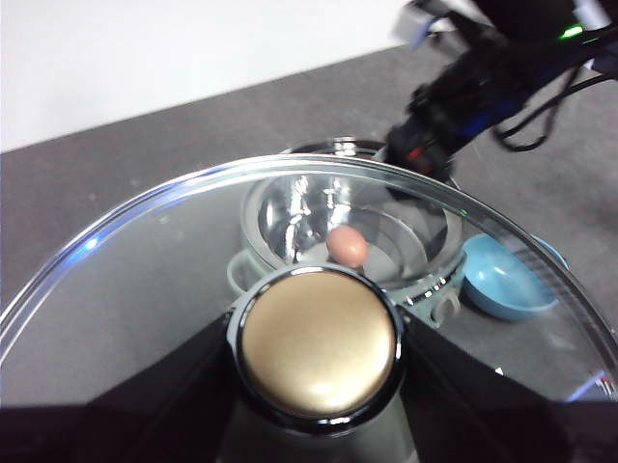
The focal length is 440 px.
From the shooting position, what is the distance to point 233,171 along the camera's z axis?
0.19 meters

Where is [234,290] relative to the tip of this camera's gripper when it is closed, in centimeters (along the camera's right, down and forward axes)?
(-9.5, 4.1, 37.5)

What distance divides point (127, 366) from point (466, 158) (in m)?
0.58

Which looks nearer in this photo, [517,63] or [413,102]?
[517,63]

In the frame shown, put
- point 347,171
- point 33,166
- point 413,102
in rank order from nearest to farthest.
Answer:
point 347,171, point 413,102, point 33,166

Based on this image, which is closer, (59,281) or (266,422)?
(266,422)

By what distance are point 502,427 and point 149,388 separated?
0.206ft

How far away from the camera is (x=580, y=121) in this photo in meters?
0.80

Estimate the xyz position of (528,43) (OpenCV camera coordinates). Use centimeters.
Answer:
(15.0, -13.3, 31.1)

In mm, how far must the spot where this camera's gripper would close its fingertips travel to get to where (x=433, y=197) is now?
88

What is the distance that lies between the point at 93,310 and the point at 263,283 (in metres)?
0.46

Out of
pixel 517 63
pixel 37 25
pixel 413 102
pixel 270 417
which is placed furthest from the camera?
pixel 37 25

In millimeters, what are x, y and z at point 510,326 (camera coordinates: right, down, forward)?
(224, 109, 508)

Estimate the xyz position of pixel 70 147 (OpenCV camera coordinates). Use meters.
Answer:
(-0.434, -0.151, 0.778)

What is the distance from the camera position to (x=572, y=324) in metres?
0.15

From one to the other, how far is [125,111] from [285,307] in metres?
0.84

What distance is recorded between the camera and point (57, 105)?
2.484ft

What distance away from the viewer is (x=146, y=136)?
0.80 meters

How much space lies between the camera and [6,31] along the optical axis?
2.119 feet

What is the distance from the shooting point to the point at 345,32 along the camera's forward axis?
95.9 centimetres

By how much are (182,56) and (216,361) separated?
82.7 cm

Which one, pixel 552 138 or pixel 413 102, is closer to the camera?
pixel 413 102

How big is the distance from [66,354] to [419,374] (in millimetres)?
489

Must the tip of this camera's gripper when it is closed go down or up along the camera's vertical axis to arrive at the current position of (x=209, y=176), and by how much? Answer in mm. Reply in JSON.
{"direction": "up", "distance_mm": 51}

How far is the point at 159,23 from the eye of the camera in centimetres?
75.3

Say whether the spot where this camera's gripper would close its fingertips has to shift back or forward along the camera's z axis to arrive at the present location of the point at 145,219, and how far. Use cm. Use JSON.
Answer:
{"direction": "forward", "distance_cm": 4.4}

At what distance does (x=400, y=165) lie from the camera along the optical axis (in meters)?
0.42
